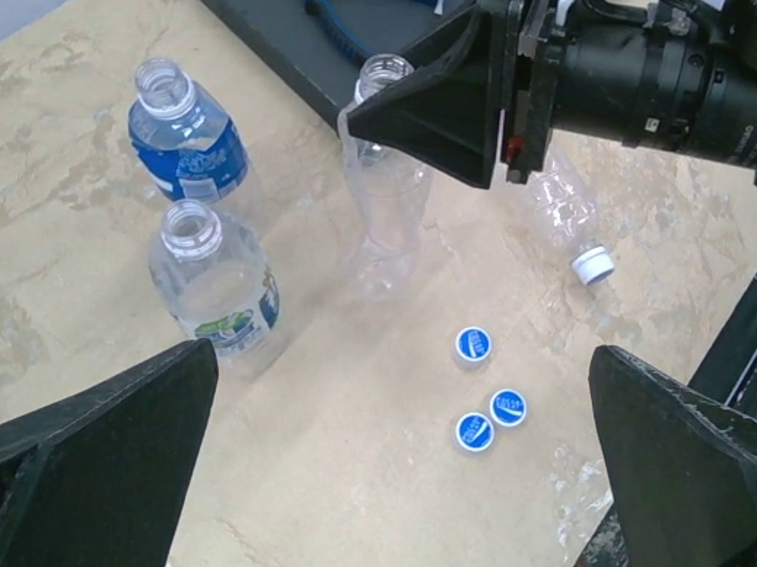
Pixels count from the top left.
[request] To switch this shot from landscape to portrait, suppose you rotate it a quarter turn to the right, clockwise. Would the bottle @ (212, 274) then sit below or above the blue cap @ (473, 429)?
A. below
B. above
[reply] B.
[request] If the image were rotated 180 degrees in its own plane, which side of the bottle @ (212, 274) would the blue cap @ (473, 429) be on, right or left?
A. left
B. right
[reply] A.
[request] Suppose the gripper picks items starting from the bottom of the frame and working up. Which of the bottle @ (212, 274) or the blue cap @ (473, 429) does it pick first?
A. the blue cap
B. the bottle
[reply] A.
